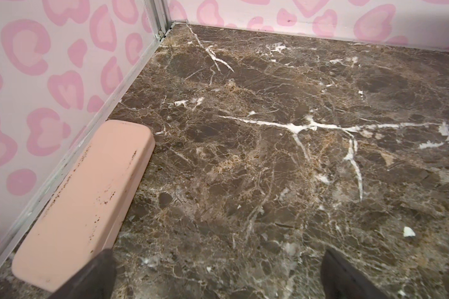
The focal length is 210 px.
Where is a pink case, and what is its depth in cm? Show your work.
Location: (75, 229)
Edge pixels: (59, 187), (120, 227)
Size in pixels = √((120 - 59)² + (227 - 187)²) = 73 px
Physical size ≈ 7.3 cm
Distance from the camera = focal length · physical size / size in pixels = 210 · 7.3 / 73 = 21.0 cm
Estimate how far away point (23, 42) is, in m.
0.252
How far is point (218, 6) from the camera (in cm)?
42.1
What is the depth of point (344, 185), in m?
0.224
